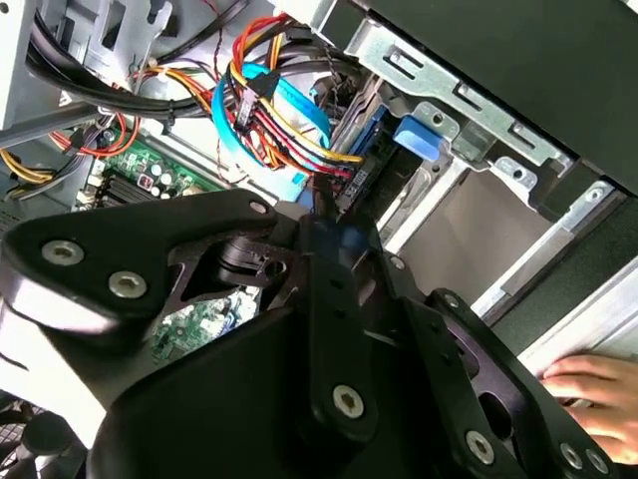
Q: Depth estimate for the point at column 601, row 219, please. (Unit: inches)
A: 5.2
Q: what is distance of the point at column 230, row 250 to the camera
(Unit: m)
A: 0.106
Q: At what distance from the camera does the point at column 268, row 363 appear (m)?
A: 0.073
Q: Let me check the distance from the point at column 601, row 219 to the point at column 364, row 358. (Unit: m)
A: 0.109
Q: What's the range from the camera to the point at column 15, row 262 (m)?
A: 0.062
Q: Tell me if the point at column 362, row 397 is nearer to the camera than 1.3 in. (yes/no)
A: No.
